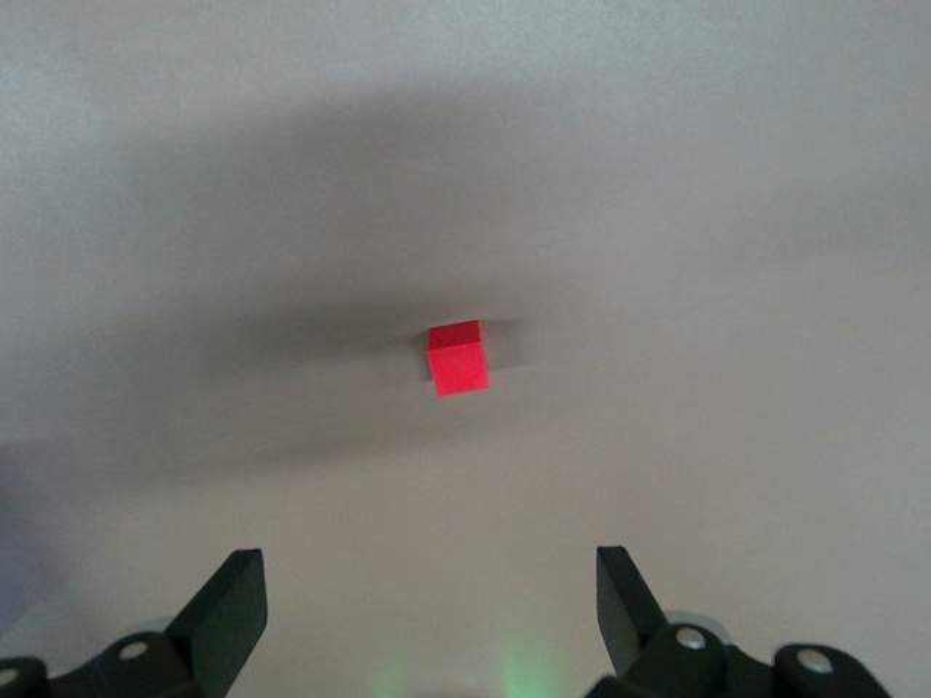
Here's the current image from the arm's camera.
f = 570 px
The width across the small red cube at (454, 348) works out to 36 mm.
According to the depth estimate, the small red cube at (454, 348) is 358 mm from the camera.
